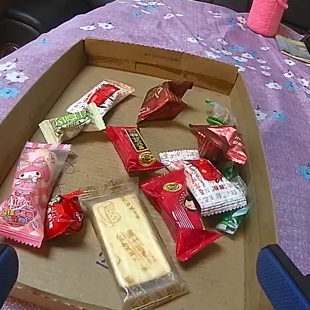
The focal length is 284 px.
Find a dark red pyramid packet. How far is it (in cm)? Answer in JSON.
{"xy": [162, 100], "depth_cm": 27.1}
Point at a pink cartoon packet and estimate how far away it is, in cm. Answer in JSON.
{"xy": [25, 194], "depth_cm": 17.6}
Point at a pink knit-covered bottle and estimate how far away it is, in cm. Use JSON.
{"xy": [267, 3], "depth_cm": 53.0}
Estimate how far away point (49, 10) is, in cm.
122.2
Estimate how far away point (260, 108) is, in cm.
34.1
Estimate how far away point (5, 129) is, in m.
0.209
